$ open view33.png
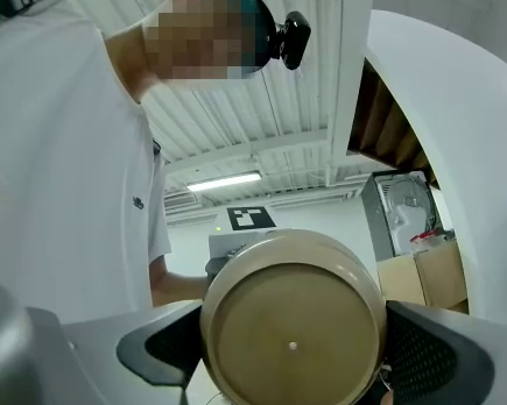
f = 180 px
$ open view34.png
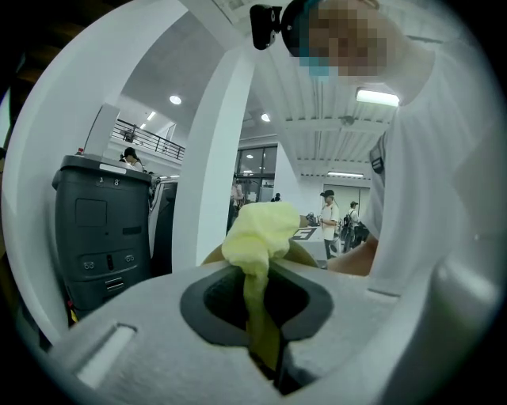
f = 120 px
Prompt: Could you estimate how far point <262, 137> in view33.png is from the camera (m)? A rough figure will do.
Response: 2.3 m

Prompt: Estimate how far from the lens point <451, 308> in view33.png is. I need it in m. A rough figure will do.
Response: 0.3 m

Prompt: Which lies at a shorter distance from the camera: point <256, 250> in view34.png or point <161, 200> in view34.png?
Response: Point <256, 250> in view34.png

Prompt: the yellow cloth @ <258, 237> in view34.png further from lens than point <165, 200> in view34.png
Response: No

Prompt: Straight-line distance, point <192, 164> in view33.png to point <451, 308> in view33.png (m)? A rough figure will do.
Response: 3.1 m

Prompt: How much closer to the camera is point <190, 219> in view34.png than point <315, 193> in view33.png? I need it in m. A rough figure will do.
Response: 2.7 m

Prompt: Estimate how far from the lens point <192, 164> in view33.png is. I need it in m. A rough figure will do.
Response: 2.8 m

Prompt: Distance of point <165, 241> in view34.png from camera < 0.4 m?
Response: No

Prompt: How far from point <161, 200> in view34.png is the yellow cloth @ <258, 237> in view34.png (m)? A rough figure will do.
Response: 1.1 m

